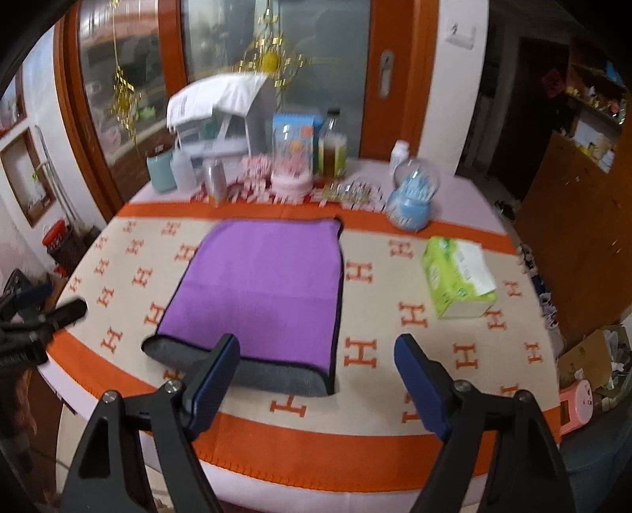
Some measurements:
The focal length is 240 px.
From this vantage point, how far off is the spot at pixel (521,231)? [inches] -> I'd estimate 65in.
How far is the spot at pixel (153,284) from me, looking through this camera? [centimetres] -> I'd say 40cm.
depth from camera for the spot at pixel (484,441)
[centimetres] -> I'd estimate 22cm.
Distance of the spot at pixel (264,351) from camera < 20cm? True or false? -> false
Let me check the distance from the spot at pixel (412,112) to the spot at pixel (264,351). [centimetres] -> Roughly 75cm in a straight line.
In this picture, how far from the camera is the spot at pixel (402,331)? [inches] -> Somewhere near 14in.
